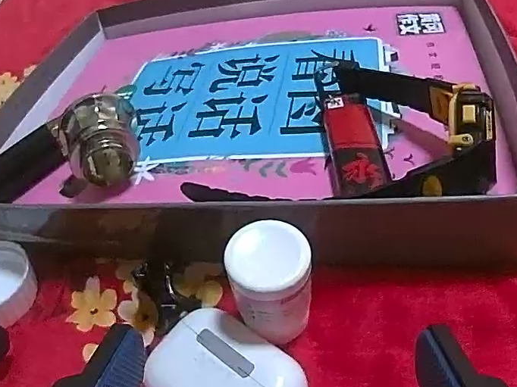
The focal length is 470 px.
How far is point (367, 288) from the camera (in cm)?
17.4
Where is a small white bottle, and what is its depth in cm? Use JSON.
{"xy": [270, 269], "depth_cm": 14.1}
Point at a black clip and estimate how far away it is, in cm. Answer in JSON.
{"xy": [160, 288], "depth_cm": 17.8}
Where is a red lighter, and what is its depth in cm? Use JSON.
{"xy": [353, 151], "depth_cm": 19.9}
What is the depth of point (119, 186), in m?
0.232
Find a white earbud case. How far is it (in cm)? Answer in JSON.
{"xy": [224, 386], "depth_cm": 14.4}
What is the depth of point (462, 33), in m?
0.272
